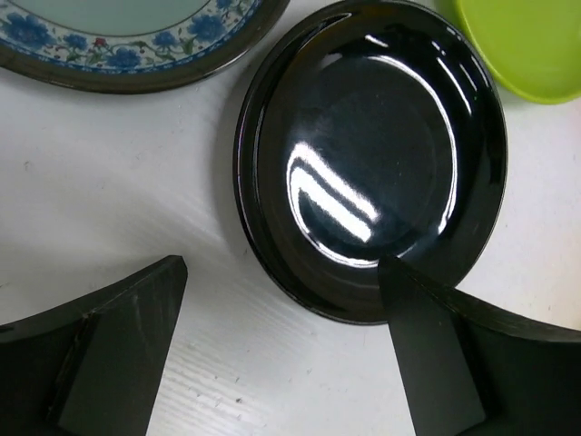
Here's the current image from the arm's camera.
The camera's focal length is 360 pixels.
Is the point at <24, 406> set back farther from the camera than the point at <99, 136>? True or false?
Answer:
False
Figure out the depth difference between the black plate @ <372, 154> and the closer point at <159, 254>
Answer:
2.8 centimetres
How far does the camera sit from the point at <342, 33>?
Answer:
15.4 centimetres
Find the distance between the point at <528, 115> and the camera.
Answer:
21.7 centimetres
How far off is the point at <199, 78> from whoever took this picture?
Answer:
13.0 centimetres
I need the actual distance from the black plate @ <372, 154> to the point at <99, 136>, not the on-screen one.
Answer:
12.1 centimetres
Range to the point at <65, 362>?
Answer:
7.3 centimetres
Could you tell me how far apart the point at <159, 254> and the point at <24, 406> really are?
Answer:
8.7 centimetres
